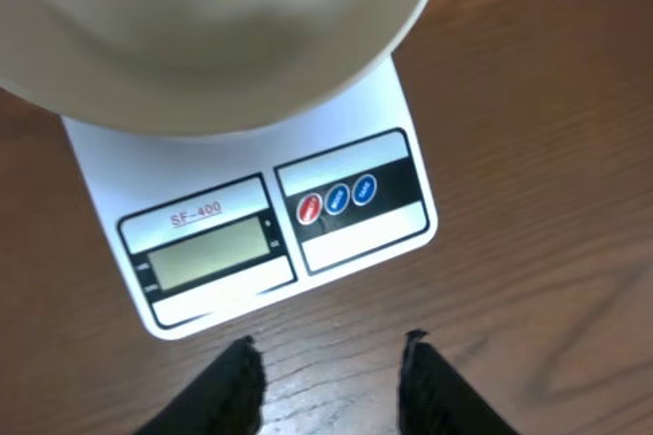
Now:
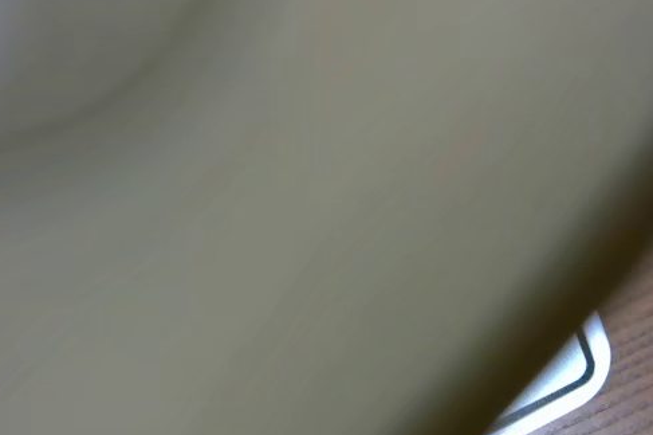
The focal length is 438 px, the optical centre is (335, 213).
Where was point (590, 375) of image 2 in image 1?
[428, 228]
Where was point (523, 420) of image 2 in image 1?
[395, 246]
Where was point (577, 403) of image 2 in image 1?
[421, 242]
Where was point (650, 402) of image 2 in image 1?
[460, 260]
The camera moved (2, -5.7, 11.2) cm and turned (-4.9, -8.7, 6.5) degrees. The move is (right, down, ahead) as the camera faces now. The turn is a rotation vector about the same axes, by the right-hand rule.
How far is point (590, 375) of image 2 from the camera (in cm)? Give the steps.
In image 1: (428, 228)
Lens distortion: small
Without the rotation = (428, 228) rotated by (4.9, 8.7, -6.5) degrees = (500, 175)
Disparity in y = 175 - 375 = -200 px
Pixels from centre = 175 - 213 = -38 px
Depth = (focal length · move down - pixels from centre · move ahead) / disparity = (438 · (-5.7) - (-38) · 11.2) / (-200) = (-2496.6 - (-425.6)) / (-200) = -2071 / (-200) = 10.4 cm
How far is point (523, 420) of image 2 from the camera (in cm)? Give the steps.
In image 1: (395, 246)
Lens distortion: small
Without the rotation = (395, 246) rotated by (4.9, 8.7, -6.5) degrees = (466, 198)
Disparity in y = 198 - 420 = -222 px
Pixels from centre = 198 - 213 = -15 px
Depth = (focal length · move down - pixels from centre · move ahead) / disparity = (438 · (-5.7) - (-15) · 11.2) / (-222) = (-2496.6 - (-168)) / (-222) = -2328.6 / (-222) = 10.5 cm
